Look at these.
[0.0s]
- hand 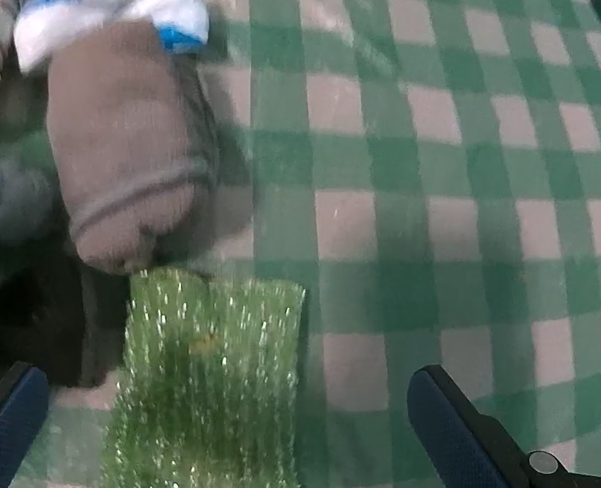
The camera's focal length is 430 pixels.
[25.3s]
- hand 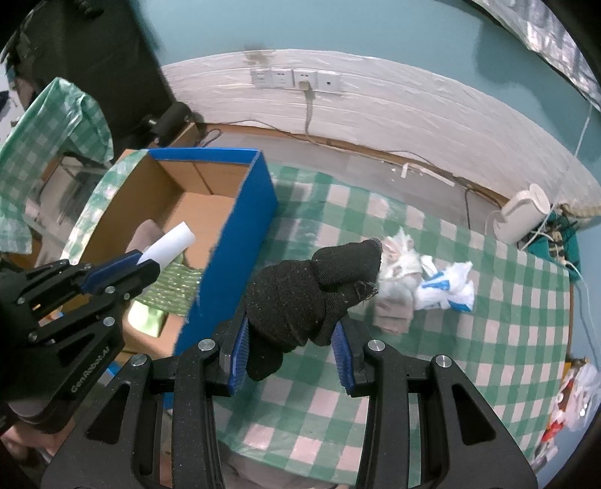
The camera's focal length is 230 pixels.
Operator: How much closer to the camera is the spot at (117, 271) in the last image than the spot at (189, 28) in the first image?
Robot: 2.3 inches
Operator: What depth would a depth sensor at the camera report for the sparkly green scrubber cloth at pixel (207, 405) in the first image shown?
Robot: 6.4 inches
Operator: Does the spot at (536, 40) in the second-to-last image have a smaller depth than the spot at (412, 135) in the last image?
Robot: Yes
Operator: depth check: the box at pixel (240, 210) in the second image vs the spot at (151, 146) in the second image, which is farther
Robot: The spot at (151, 146) in the second image
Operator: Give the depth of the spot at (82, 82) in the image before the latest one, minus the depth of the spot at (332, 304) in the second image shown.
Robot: 1.7 inches
